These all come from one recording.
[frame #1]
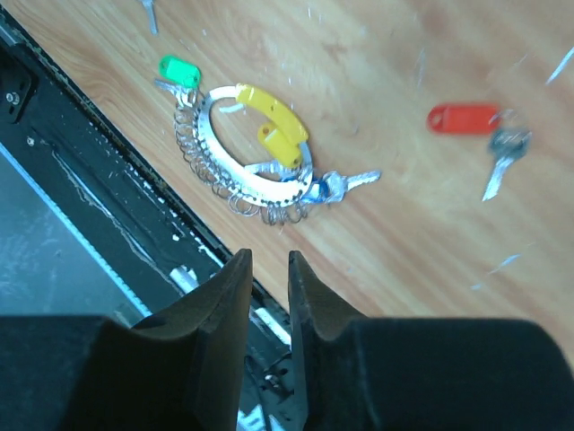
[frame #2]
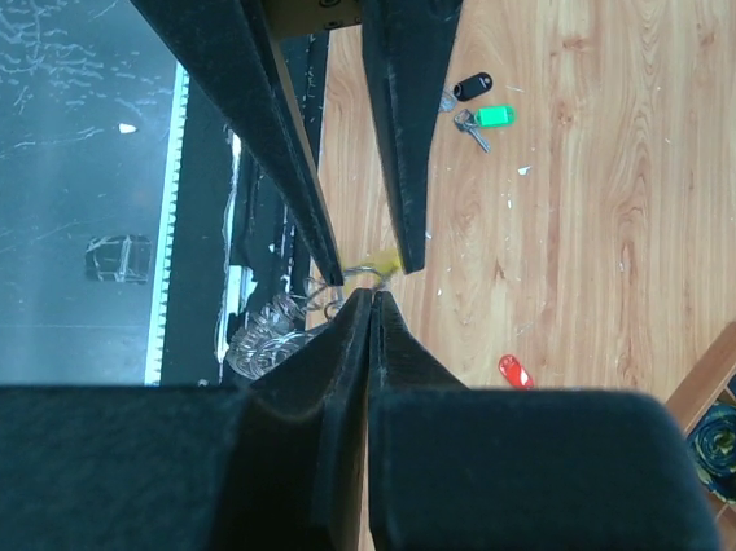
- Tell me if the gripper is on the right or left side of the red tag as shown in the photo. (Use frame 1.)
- left
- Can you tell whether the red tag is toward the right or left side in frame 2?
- right
